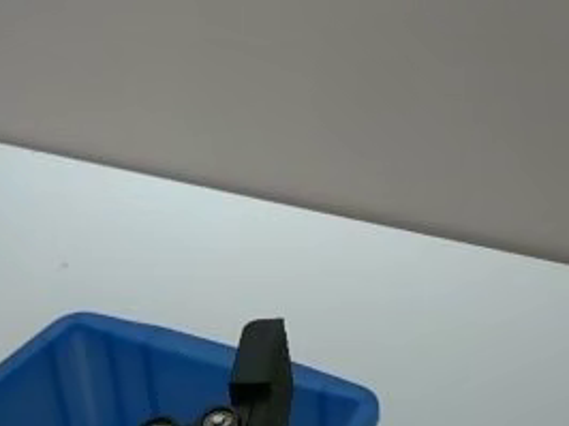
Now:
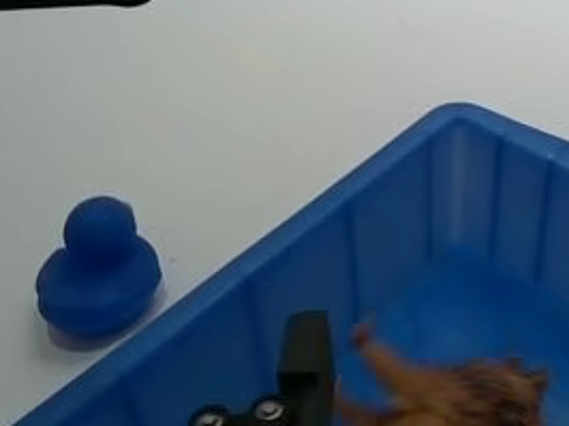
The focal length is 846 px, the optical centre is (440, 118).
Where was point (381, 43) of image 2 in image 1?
[45, 280]
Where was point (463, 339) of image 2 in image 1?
out of view
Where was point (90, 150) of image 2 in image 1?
out of view
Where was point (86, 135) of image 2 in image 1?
out of view
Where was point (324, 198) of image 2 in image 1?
out of view
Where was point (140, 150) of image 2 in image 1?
out of view
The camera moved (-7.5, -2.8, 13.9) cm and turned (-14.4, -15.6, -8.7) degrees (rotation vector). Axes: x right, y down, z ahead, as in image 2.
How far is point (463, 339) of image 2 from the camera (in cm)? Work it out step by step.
In image 1: out of view, so can't triangulate
Estimated depth ≈ 33.3 cm
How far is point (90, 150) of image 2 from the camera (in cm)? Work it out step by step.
In image 1: out of view, so can't triangulate
Estimated depth ≈ 43.5 cm
